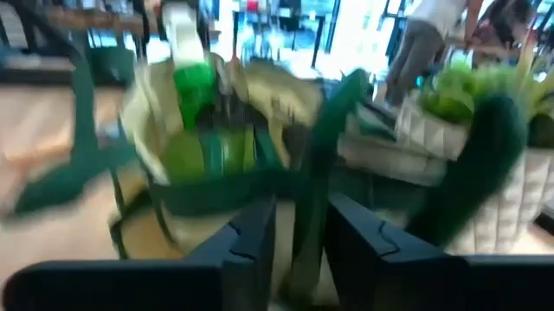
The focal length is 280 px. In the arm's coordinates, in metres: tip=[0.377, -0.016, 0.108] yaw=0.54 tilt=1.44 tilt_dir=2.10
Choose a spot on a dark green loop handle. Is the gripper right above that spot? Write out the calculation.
Dark green loop handle: at (313, 187)
Going straight down, the gripper lands at: (302, 202)
Error right in the image: about 0.002 m
Error up in the image: about -0.009 m, after correcting for the viewing angle (in raw pixels, the point is above the landing spot)
Image right, in the arm's axes = (cos(yaw), sin(yaw)) = (cos(0.54), sin(0.54)) = (0.858, 0.514)
Image up, in the arm's axes = (-sin(yaw), cos(yaw)) = (-0.514, 0.858)
Move = error right * image right + error up * image up = 0.002 * (0.858, 0.514) + (-0.009) * (-0.514, 0.858) = (0.006, -0.007) m
New position = tip + move = (0.377, -0.016) + (0.006, -0.007) = (0.383, -0.023) m
Distance to move = sqrt(0.006^2 + (-0.007)^2) = 0.009 m
Lined up (within 0.02 m)? 0.009 < 0.02, so yes
